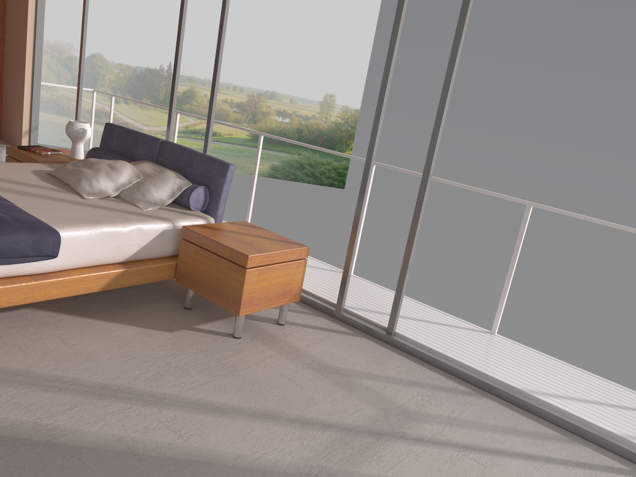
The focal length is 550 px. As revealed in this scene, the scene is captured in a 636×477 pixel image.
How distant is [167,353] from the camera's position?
3.08 metres

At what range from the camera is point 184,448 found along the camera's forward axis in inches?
91.8

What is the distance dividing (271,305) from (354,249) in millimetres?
742

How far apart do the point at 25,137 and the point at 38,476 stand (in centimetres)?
570

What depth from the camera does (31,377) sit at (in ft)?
8.59

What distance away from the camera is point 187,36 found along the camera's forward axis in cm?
2226

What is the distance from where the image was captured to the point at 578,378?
3582mm

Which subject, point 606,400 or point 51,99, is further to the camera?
point 51,99

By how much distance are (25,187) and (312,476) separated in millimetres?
2804

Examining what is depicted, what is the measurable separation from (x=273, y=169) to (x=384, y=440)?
22.3m

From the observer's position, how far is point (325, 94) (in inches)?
942

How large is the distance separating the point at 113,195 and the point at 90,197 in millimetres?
170

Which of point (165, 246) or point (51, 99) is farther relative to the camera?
point (51, 99)

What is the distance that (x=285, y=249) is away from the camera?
346 centimetres

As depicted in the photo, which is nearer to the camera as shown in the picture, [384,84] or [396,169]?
[384,84]

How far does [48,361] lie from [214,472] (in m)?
1.14

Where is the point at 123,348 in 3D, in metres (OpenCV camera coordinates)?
(-1.07, 0.61, 3.04)

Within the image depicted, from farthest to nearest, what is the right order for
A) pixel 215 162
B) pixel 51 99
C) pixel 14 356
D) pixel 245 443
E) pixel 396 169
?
pixel 51 99, pixel 396 169, pixel 215 162, pixel 14 356, pixel 245 443

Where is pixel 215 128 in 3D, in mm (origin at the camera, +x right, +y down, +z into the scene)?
(-4354, -4672, 23475)

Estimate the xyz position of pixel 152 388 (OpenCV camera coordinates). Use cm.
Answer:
(-82, 74, 272)

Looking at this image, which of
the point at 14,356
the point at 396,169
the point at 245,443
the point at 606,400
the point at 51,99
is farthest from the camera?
the point at 51,99

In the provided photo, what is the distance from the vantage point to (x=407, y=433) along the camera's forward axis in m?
2.74

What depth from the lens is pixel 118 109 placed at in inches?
887
